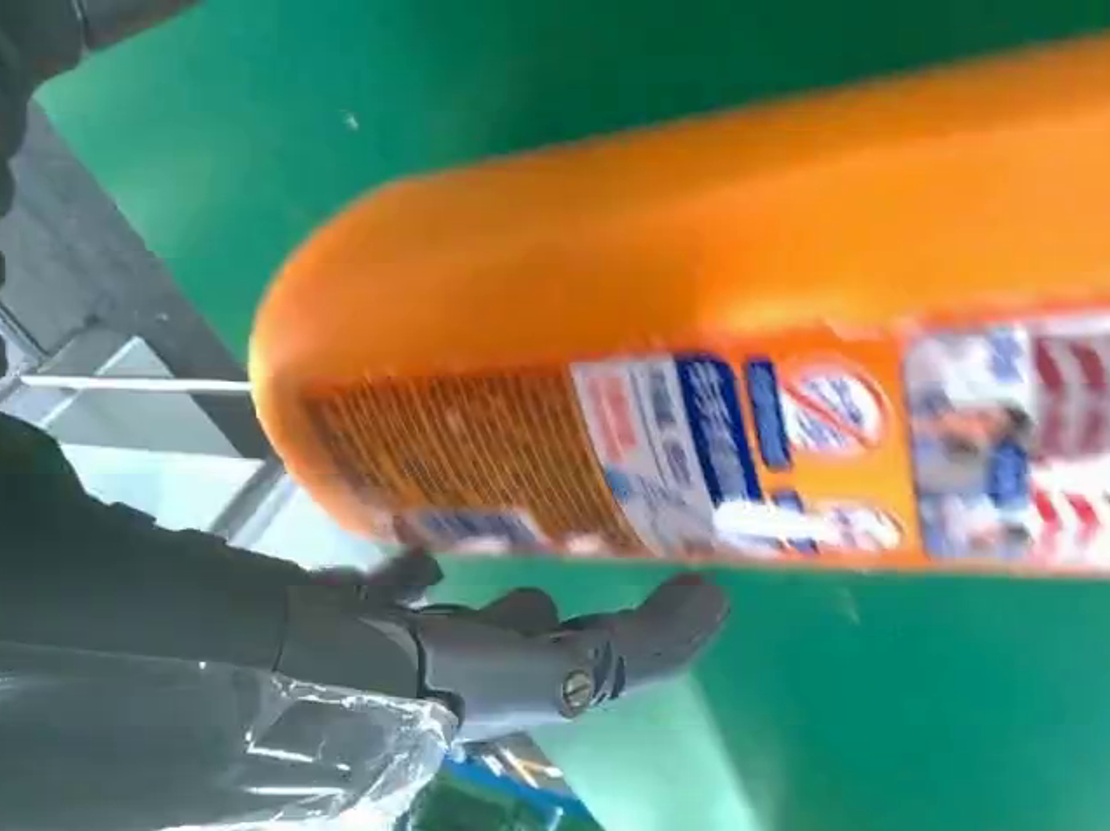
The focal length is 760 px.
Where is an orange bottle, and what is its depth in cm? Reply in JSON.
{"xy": [842, 326], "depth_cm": 9.7}
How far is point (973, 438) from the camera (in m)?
0.098
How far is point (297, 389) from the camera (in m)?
0.148
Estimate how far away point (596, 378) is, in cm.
11.7
